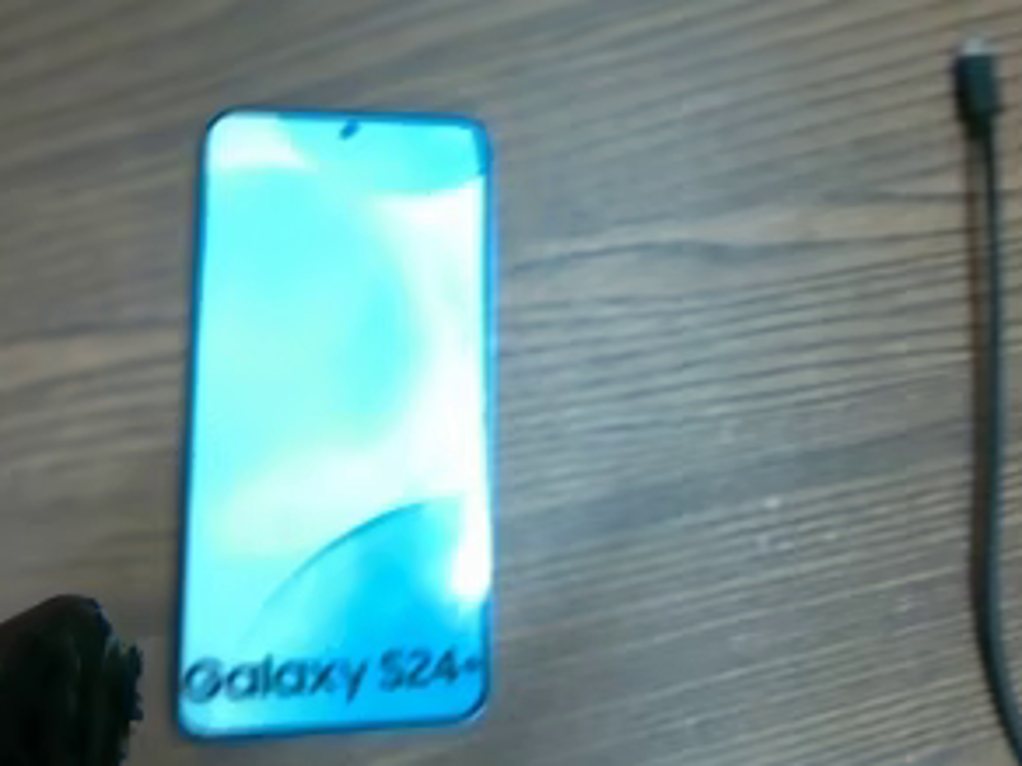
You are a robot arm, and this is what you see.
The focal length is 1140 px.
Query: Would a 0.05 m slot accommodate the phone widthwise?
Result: Nope.
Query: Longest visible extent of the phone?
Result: 0.156 m.
